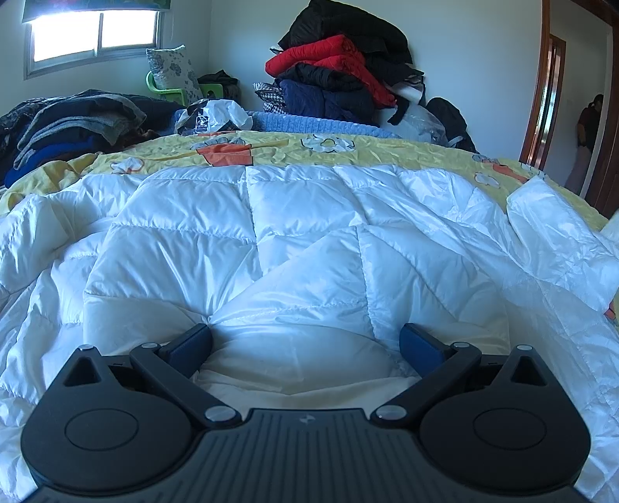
camera depth of the spot at x=227, y=419 (mm) ... 57
straight-line distance the spot at x=429, y=262 to the white quilted puffer garment at x=302, y=233 (mm) ... 84
further back: the yellow flower-print bedspread at x=388, y=149 or the white quilted puffer garment at x=302, y=233 ... yellow flower-print bedspread
proximity winner the spot at x=445, y=142 vs the spot at x=287, y=122 ... spot at x=287, y=122
